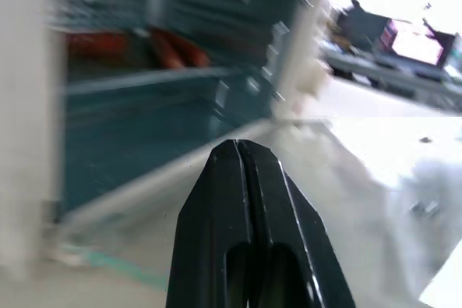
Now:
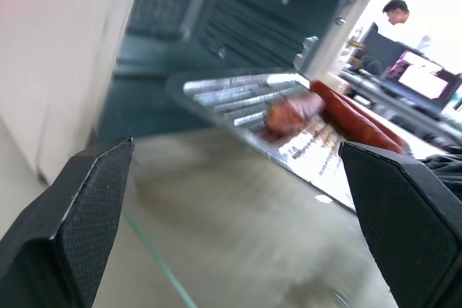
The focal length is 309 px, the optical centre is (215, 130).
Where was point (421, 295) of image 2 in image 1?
on the gripper
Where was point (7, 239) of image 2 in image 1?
on the gripper
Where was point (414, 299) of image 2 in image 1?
on the gripper
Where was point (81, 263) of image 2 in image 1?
on the gripper
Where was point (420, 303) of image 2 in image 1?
on the gripper
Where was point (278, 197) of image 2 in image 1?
hidden
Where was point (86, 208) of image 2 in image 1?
on the gripper
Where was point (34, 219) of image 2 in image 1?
on the gripper
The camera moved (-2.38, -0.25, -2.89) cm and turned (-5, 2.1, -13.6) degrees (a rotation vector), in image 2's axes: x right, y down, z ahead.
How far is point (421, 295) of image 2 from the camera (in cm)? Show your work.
In image 1: it moves with the camera, so can't triangulate
Estimated depth ~ 6.5 cm
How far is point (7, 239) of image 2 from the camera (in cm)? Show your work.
In image 1: it moves with the camera, so can't triangulate
Estimated depth ~ 5.8 cm
